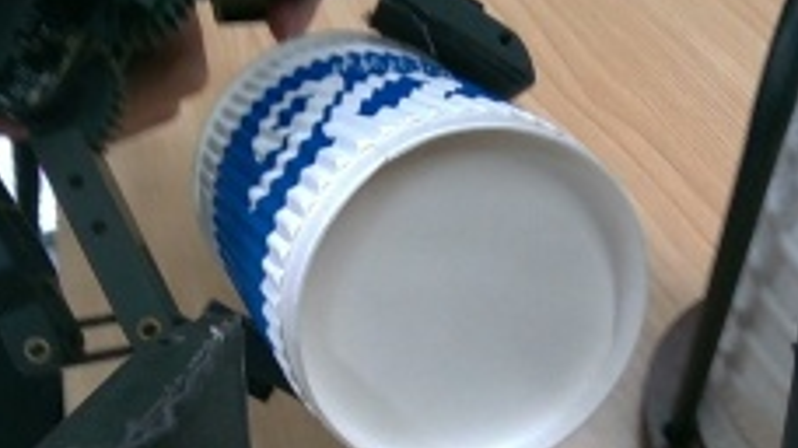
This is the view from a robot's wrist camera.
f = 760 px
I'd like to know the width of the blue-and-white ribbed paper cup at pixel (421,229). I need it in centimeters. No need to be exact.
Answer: I'd put it at 6 centimeters.
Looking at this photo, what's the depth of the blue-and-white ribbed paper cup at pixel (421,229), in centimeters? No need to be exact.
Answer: Its depth is about 13 centimeters.
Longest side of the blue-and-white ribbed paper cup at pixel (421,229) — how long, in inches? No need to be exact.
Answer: Roughly 4 inches.
